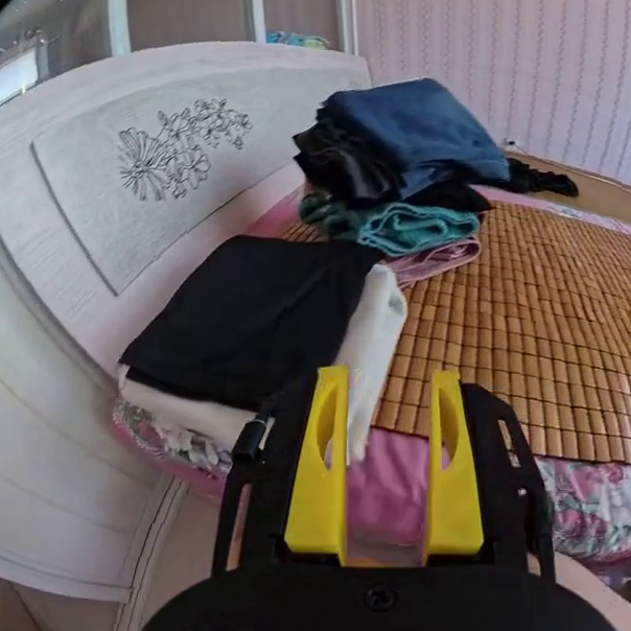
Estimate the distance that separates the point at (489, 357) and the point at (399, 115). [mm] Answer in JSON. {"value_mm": 469}
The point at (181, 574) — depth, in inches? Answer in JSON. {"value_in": 28.7}
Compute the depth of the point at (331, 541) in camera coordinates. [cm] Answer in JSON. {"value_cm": 5.4}
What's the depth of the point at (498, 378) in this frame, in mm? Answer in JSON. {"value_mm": 372}
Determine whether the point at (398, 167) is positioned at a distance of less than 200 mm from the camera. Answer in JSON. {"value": false}
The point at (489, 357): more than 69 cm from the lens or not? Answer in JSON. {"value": false}
